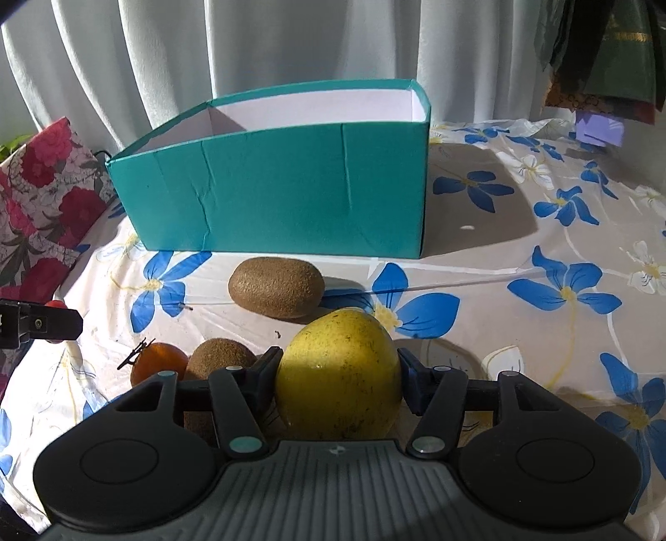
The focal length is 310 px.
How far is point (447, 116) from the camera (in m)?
0.48
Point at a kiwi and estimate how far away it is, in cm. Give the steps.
Position in the image: (281, 288)
Edge pixels: (273, 317), (278, 257)
Span in pixels = sqrt((278 - 273)^2 + (317 - 257)^2) = 60 px
Physical span: about 4.0 cm
Depth = focal length * physical span / span in pixels = 310 * 4.0 / 60 = 20.7 cm
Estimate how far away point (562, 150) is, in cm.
40.8
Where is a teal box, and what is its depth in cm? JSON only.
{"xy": [306, 167], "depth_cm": 20.0}
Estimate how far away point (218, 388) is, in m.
0.08
